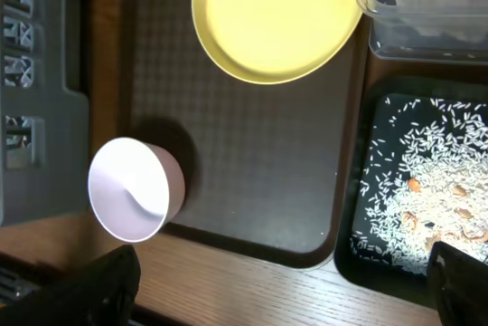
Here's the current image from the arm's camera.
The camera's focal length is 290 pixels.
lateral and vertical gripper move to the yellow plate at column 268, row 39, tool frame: left 0.4 inches, up 2.4 inches
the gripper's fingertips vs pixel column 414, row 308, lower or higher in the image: higher
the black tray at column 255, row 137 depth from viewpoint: 12.7 inches
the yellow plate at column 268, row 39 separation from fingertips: 10.6 inches
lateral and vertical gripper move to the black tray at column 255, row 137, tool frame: left 1.0 inches, down 1.5 inches
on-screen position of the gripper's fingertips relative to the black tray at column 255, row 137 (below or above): below
